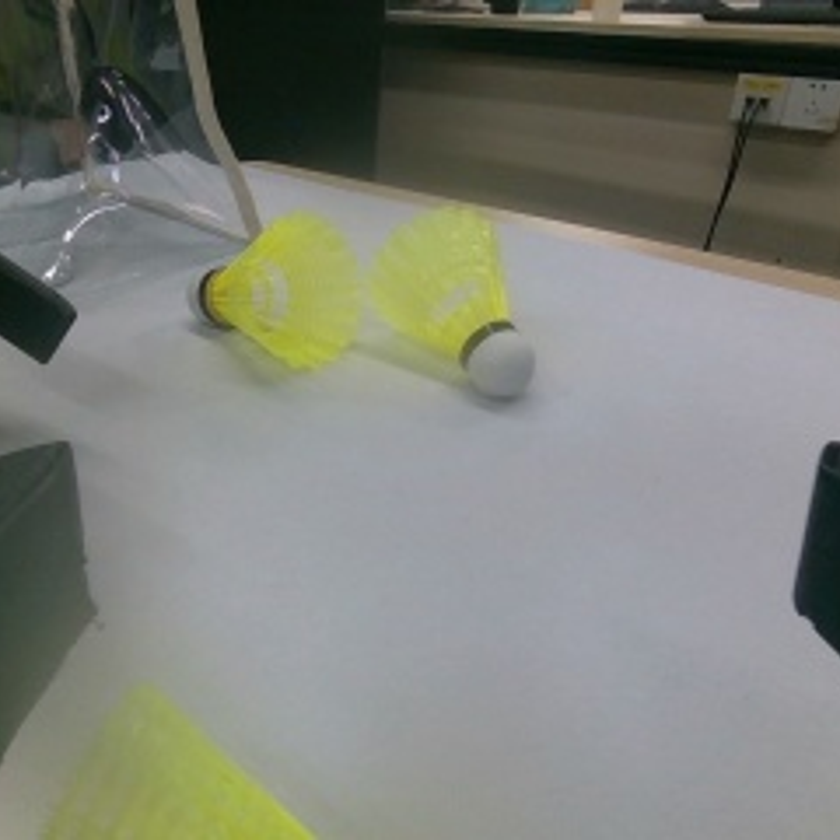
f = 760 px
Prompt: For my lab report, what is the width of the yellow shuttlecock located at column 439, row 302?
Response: 47 mm

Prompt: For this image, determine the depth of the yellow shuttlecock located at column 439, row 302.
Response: 314 mm

